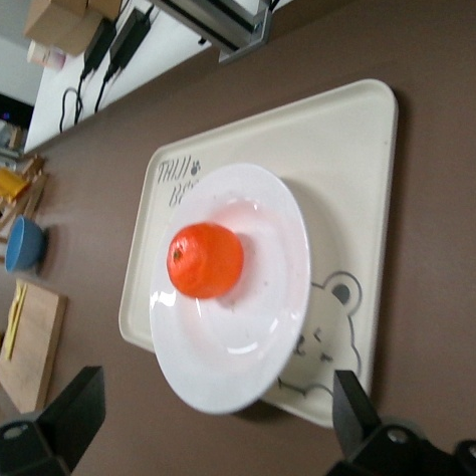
the orange located at 206,250 grip opening: 7.1 cm
the orange located at 206,250 observed depth: 34.3 cm
more distant of the cutting board located at 25,375 / the plate located at 223,347: The cutting board
